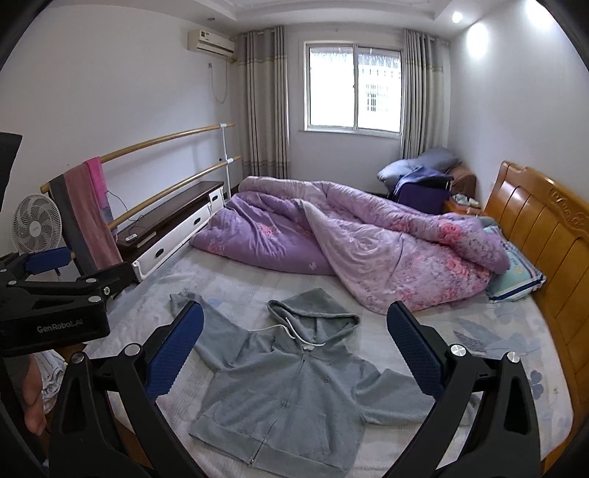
Ranking the spot at x=192, y=419 and the bedsheet located at x=451, y=320 by distance from the camera, which comes out farther? Answer in JSON.
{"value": "bedsheet located at x=451, y=320"}
Please estimate how far the bedsheet located at x=451, y=320 lies from the purple quilt located at x=331, y=243. (in m) Answer in JSON.
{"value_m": 0.64}
Is the purple quilt located at x=331, y=243 further away from the camera than the spot at x=237, y=154? Answer in JSON.
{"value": false}
So how far away from us is the spot at x=251, y=46 in this picture? (in m) Answer in JSON.
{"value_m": 2.34}
How far is the spot at x=390, y=100 from me, looking through this camera? (in m) Answer in JSON.
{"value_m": 2.53}
Determine the additional camera distance of the spot at x=140, y=213 over the spot at x=409, y=287. (in m) Answer in JSON.
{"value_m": 0.96}
Is the spot at x=199, y=180 out past 1.2 m from the camera? Answer in JSON.
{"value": true}
